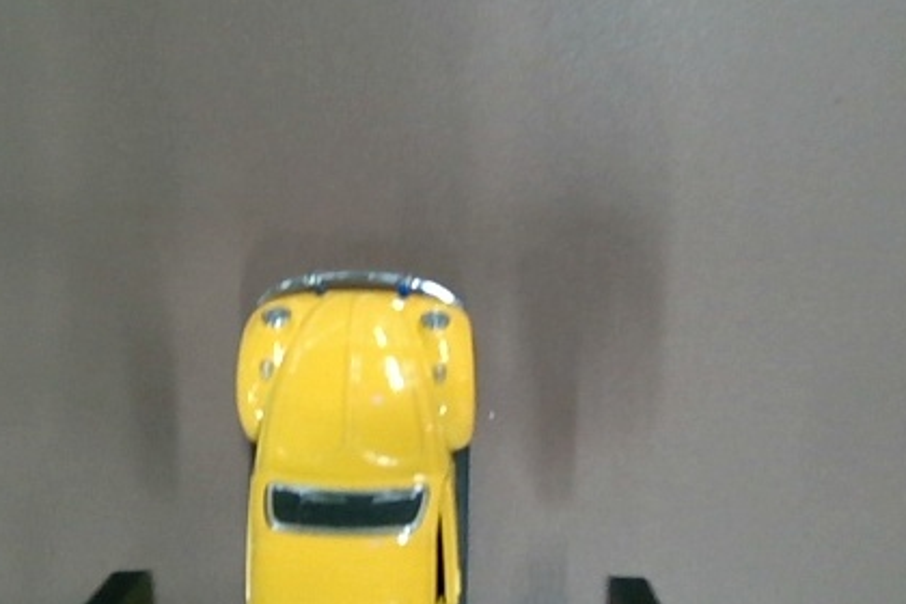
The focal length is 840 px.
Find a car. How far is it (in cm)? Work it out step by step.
Location: (359, 359)
Endpoints: (246, 538), (467, 538)
Size in pixels = 467 - 246 = 221 px
Real size ≈ 3.9 cm
Depth = focal length * real size / size in pixels = 840 * 3.9 / 221 = 14.8 cm
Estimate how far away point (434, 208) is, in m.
0.17
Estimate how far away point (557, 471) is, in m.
0.17
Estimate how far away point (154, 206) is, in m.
0.17
